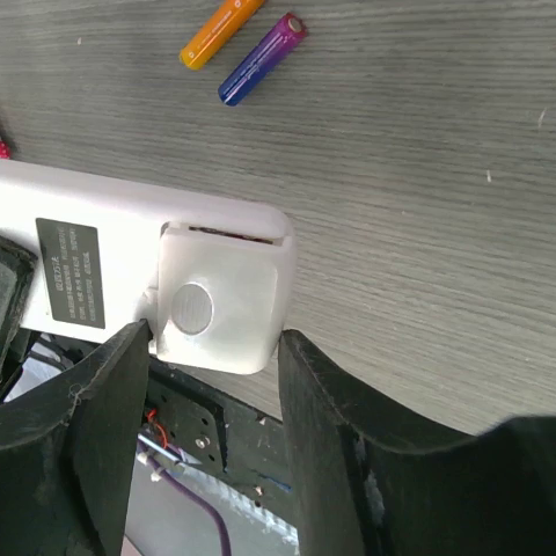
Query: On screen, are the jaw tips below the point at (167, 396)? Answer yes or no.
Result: No.
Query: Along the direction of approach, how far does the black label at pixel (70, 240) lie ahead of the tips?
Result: About 0.010 m.
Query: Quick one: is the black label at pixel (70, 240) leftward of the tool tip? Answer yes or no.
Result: Yes.
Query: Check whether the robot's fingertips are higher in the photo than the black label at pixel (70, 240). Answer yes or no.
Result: No.
